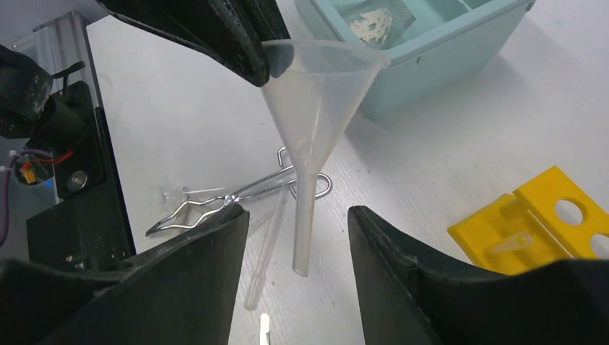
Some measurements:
Check whether the distance from the camera to pixel [52, 193] is below 70 centimetres.
1. Yes
2. No
Answer: 1
From the viewpoint of this shot, is pixel [378, 258] under 20 centimetres away?
1. No
2. Yes
Answer: 2
What's the 3D distance pixel [149, 281] to pixel [52, 193]?
1. 29.1 centimetres
2. 153.2 centimetres
3. 50.7 centimetres
4. 88.1 centimetres
Answer: 3
Am I right that pixel [26, 176] is closer to the camera than pixel [14, 126], or not?
1. Yes
2. No
Answer: 2
What's the camera depth reading for pixel [149, 281]?
1. 5.7 centimetres
2. 53.7 centimetres
3. 12.1 centimetres
4. 25.5 centimetres
Answer: 1
please estimate depth for pixel [16, 134]
1. 38.1 centimetres
2. 13.7 centimetres
3. 22.8 centimetres
Answer: 1
how far away is pixel [518, 144] from the camera in this shot
1. 96.6 centimetres
2. 58.5 centimetres
3. 35.4 centimetres
4. 21.4 centimetres
Answer: 3
how far apart pixel [378, 258] and pixel [14, 126]
1. 89.3 centimetres
2. 46.2 centimetres
Answer: 2
